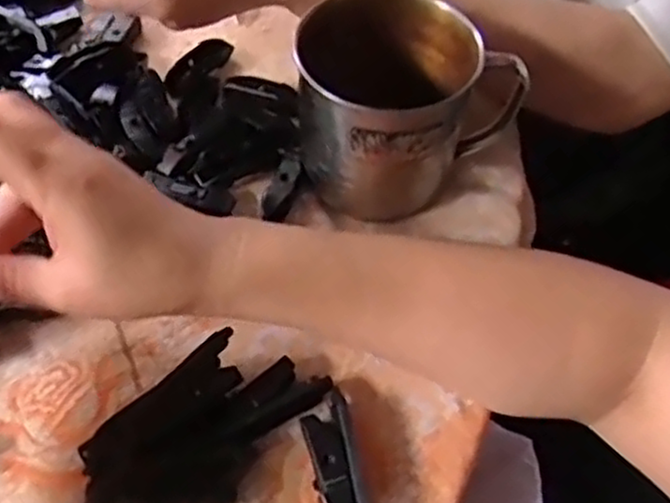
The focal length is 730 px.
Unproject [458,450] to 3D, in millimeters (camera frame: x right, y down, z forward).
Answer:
(58, 94, 348)

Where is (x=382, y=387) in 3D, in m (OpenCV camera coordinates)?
(0.024, 0.067, 0.364)

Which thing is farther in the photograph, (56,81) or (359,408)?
(56,81)

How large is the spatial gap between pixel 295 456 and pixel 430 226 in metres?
0.15

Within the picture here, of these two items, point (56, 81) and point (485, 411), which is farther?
point (56, 81)

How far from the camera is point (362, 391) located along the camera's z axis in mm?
363

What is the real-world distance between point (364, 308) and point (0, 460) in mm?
179

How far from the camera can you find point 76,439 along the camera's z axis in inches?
13.40

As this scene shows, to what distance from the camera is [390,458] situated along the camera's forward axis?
34.4cm

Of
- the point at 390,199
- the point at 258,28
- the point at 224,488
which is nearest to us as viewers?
the point at 224,488

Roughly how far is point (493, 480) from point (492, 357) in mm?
260

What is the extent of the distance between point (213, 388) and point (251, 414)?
0.070ft

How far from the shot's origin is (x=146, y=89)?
44.2 centimetres

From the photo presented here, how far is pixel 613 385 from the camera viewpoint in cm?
34.4

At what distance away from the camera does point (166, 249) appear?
11.90 inches

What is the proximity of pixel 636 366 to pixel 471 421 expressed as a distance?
0.262 ft

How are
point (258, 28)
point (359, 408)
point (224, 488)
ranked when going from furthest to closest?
1. point (258, 28)
2. point (359, 408)
3. point (224, 488)

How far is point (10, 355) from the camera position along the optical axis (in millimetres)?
361

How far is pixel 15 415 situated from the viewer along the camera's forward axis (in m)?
0.34

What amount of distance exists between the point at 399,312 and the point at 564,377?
0.277ft

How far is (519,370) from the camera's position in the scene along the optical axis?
1.129 ft

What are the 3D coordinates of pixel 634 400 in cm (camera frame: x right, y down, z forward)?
(13.9, 6.9, 34.3)

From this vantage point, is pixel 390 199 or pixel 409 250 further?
pixel 390 199
